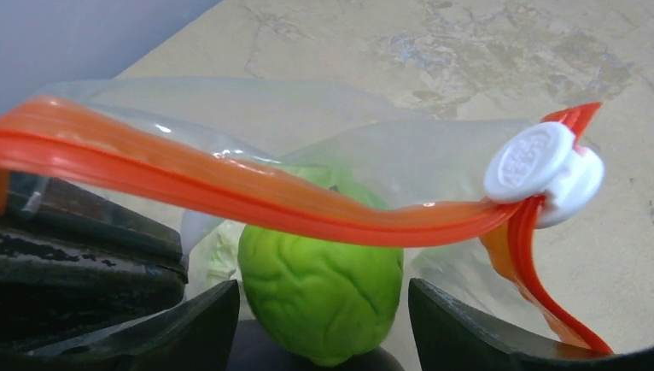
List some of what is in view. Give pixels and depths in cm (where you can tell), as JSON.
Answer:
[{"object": "slider", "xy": [540, 169]}, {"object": "zipper", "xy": [239, 195], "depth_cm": 5.5}]

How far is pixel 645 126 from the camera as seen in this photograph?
0.314 metres

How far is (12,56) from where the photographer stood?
376 mm

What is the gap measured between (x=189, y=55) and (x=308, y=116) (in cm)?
17.0

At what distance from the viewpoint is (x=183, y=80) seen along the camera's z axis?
40.9 centimetres

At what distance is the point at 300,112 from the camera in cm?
37.1

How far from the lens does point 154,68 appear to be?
424 mm

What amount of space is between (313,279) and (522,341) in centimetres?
5.0

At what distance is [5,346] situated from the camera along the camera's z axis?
0.061 meters

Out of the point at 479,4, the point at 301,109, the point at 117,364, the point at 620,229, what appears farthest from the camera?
the point at 479,4

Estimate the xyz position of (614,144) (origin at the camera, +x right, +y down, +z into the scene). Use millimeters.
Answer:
(243, -35, 312)

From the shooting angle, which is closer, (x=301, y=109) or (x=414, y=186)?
(x=414, y=186)

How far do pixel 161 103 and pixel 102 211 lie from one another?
0.375 m

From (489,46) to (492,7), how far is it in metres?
0.054

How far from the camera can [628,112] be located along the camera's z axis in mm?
321

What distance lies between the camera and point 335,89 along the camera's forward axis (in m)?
0.375

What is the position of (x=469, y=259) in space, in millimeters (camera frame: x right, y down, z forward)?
(110, 57, 286)

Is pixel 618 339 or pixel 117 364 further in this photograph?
pixel 618 339
